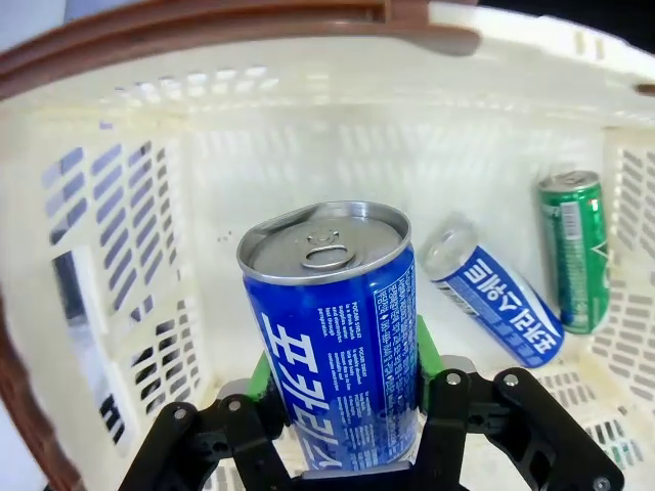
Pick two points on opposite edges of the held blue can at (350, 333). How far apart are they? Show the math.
True span ≈ 4.8 cm
Edge pixels: (266, 353), (417, 319)
Span in the image = √((417 - 266)² + (353 - 319)²) = 155 px
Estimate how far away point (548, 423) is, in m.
0.081
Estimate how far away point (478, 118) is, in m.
0.256
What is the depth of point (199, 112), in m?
0.254
